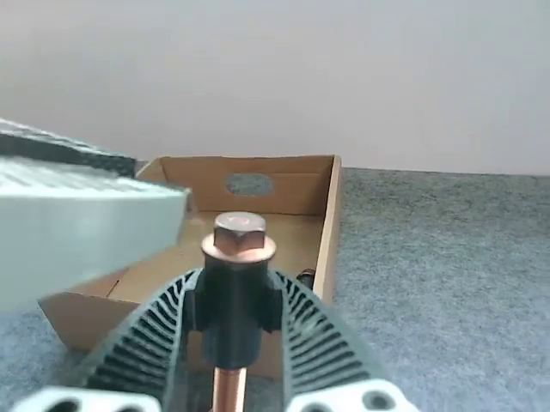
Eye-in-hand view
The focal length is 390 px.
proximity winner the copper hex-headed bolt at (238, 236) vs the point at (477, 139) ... the copper hex-headed bolt at (238, 236)
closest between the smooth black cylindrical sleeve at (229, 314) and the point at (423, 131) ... the smooth black cylindrical sleeve at (229, 314)
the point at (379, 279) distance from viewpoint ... 12.5 inches
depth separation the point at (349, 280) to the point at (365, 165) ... 5.4 inches
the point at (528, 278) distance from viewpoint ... 11.8 inches
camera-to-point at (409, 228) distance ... 14.6 inches
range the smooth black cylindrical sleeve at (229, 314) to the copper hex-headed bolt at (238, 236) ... 0.9 inches
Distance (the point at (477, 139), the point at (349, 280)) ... 8.5 inches
